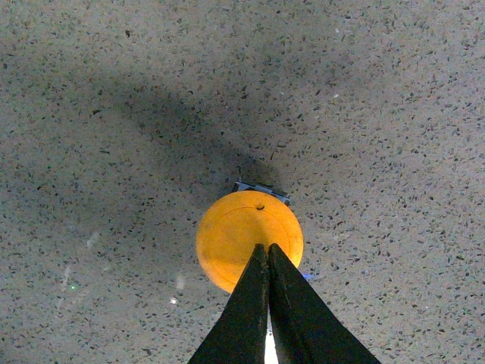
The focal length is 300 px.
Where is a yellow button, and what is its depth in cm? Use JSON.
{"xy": [236, 227], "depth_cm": 9.8}
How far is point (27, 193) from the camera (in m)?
0.179
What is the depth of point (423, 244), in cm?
16.7
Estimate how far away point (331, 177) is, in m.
0.168
